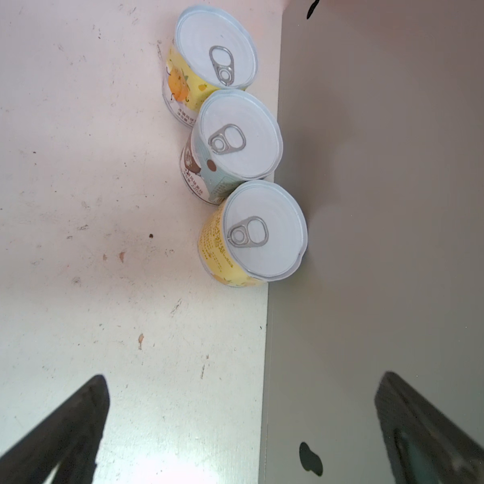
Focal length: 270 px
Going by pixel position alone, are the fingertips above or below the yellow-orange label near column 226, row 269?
below

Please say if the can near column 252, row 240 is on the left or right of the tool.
right

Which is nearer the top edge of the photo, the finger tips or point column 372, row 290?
point column 372, row 290

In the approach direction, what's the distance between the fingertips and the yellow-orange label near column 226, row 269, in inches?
4.7 in

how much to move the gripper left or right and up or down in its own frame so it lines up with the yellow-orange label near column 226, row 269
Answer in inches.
left: 0.4 in / down: 1.2 in

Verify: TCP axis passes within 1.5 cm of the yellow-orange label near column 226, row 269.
no

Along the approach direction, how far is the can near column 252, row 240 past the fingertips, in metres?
0.120 m

